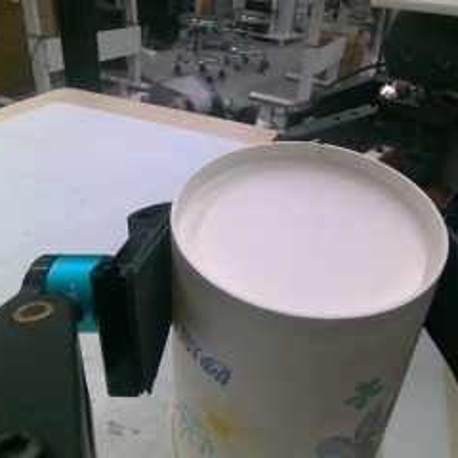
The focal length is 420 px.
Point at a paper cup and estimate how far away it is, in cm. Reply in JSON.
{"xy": [310, 233], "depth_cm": 8.9}
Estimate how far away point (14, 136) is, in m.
0.461
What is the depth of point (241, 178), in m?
0.101
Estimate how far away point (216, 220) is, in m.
0.091
